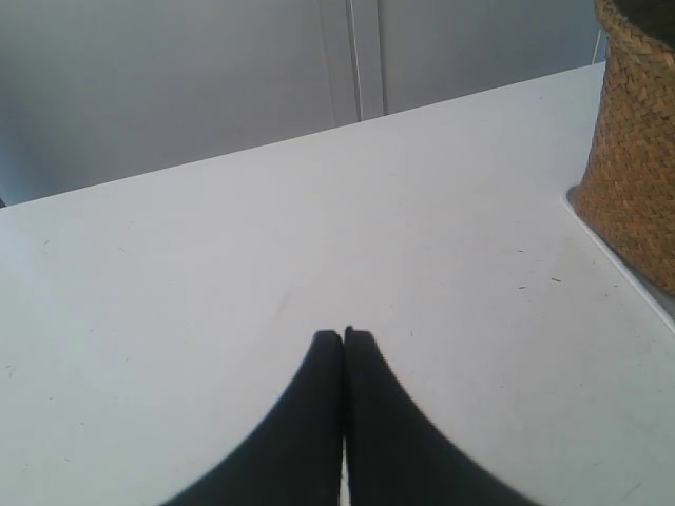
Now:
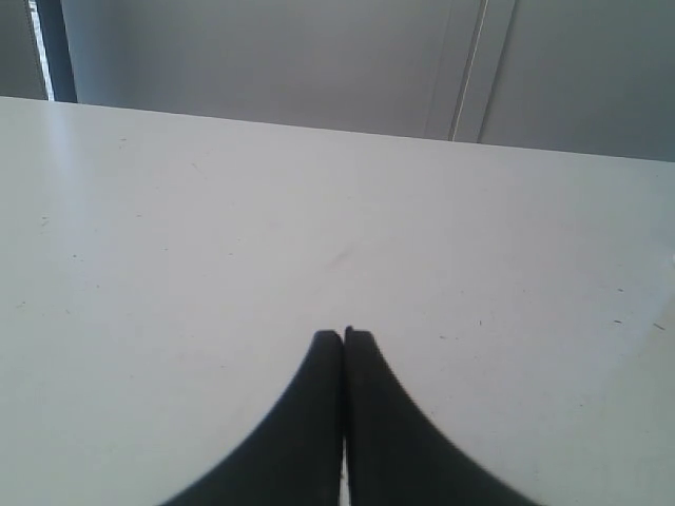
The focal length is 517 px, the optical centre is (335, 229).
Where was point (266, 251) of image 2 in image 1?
[216, 329]
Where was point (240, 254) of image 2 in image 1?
[195, 342]
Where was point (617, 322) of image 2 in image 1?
[522, 288]
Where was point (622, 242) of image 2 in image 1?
[518, 193]
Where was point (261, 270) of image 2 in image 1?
[217, 353]
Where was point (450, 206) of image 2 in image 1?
[365, 207]
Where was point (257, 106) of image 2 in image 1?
[160, 124]
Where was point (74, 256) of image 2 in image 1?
[52, 404]
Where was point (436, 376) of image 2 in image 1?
hidden
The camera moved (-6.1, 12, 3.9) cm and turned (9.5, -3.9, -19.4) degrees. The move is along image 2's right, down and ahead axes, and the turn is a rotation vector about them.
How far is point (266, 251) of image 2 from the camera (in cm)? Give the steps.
Match in image 1: (216, 329)
Lens distortion: small
Corrected for the turn = (216, 329) rotated by (-9.5, 3.9, 19.4) degrees = (206, 376)
Parallax in y = 376 - 251 = 125 px
Pixels from centre = 376 - 229 = 147 px
Depth = (focal length * move down - pixels from centre * move ahead) / parallax = (517 * 12 - 147 * 3.9) / 125 = (6204 - 573.3) / 125 = 5630.7 / 125 = 45.0 cm
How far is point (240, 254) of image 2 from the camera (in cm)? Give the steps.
Match in image 1: (195, 342)
Lens distortion: small
Corrected for the turn = (195, 342) rotated by (-9.5, 3.9, 19.4) degrees = (182, 382)
Parallax in y = 382 - 254 = 128 px
Pixels from centre = 382 - 229 = 153 px
Depth = (focal length * move down - pixels from centre * move ahead) / parallax = (517 * 12 - 153 * 3.9) / 128 = (6204 - 596.7) / 128 = 5607.3 / 128 = 43.8 cm
